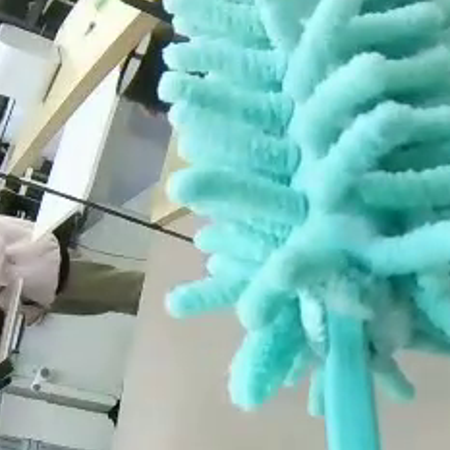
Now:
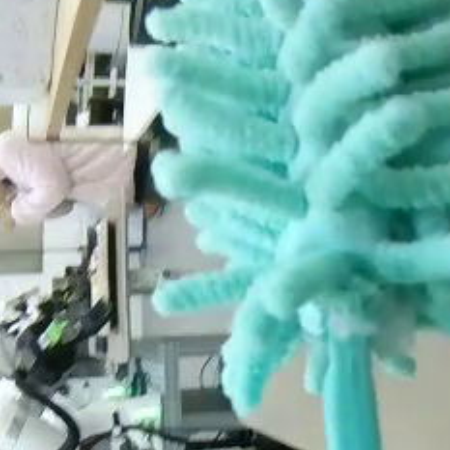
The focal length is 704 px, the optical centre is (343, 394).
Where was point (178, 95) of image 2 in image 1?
moved
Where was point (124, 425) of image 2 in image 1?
out of view
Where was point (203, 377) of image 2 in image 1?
out of view
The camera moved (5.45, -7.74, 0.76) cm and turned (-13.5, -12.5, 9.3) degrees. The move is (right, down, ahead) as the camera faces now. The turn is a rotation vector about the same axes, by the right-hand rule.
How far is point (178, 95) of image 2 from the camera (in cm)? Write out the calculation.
In image 1: it moved, so can't triangulate
Depth ≈ 11.8 cm
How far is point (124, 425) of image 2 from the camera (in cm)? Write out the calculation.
In image 1: out of view, so can't triangulate
Depth ≈ 246.4 cm
